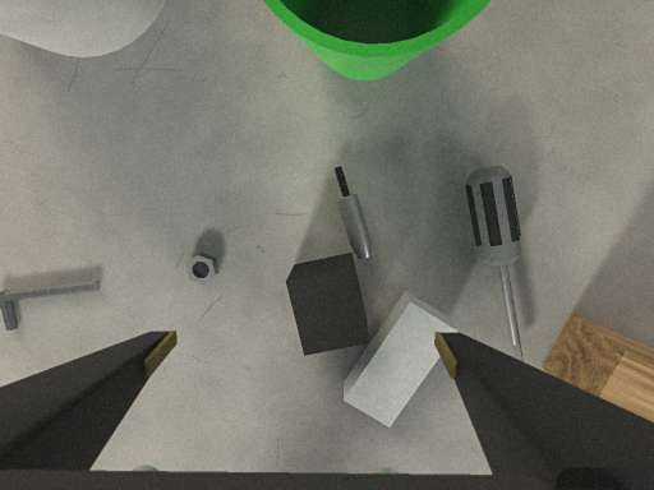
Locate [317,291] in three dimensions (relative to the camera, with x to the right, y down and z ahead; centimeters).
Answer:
(-0.4, 2.0, 20.0)

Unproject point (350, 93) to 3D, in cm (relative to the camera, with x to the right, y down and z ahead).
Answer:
(1.1, -6.8, 21.5)

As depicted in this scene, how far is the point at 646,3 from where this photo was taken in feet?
0.664

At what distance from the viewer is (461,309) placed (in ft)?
0.758

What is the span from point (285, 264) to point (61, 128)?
12.3 centimetres

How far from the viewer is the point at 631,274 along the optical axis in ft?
0.734

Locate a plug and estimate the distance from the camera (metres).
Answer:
[353, 218], 0.215 metres

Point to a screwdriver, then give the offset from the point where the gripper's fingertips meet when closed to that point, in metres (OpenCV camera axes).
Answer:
[497, 232], offset (0.080, -0.035, 0.050)

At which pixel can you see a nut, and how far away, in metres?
(194, 271), 0.230 metres

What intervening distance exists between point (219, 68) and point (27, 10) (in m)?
0.077

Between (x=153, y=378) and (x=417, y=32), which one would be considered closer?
(x=417, y=32)

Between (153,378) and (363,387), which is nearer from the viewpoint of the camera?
(363,387)

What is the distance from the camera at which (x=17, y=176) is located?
23.0cm

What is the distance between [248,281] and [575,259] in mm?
156

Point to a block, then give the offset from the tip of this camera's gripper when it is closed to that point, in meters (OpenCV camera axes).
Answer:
[327, 304], offset (0.007, -0.005, 0.046)

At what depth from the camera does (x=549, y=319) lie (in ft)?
0.754

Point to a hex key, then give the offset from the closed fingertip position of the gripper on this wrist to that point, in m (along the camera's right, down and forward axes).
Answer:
(36, 294), offset (-0.136, -0.006, 0.081)

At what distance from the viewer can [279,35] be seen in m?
0.212

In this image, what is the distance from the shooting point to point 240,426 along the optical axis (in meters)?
0.248

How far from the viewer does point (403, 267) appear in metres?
0.229

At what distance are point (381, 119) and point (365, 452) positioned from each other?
0.550ft
